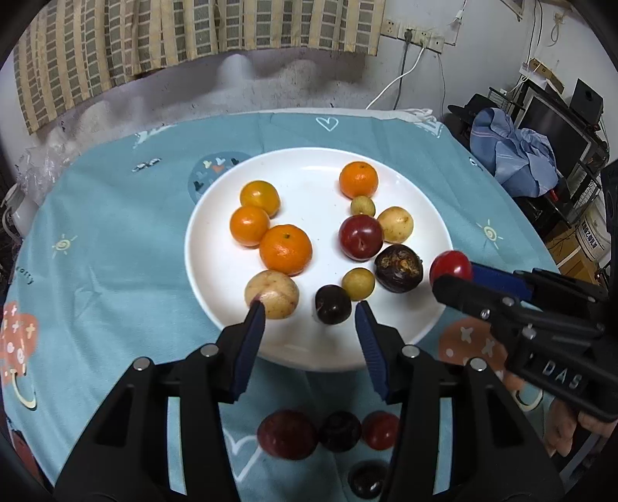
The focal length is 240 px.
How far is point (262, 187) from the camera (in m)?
0.226
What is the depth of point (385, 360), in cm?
7.5
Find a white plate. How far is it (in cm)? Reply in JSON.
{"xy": [303, 175], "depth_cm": 28.6}
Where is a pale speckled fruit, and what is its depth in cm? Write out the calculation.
Pixel: (273, 288)
Endpoints: (250, 279), (295, 308)
Span in the image = sqrt((295 - 250)^2 + (308 - 279)^2) = 54 px
Real span: about 4.0 cm
Distance = focal length * real span / span in the image = 240 * 4.0 / 54 = 17.8 cm
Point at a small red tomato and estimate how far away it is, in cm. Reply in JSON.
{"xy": [455, 263], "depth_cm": 12.2}
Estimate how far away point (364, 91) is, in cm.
83.6
